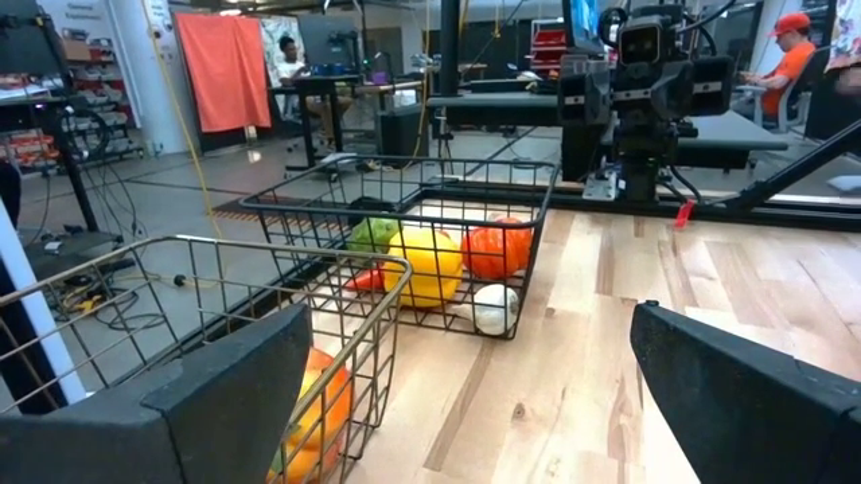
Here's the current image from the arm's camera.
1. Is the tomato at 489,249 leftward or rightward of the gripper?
Right
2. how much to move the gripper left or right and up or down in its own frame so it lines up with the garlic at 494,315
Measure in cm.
Right 4.3 centimeters and down 13.8 centimeters
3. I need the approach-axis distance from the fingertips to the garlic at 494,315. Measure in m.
Approx. 0.255 meters
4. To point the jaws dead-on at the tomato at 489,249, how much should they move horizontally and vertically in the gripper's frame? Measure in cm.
Right 4.8 centimeters and down 11.0 centimeters
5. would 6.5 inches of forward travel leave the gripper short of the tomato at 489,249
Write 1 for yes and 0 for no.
1
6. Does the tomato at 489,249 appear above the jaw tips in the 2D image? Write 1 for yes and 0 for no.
1
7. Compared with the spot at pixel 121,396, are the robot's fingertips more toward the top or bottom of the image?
Top
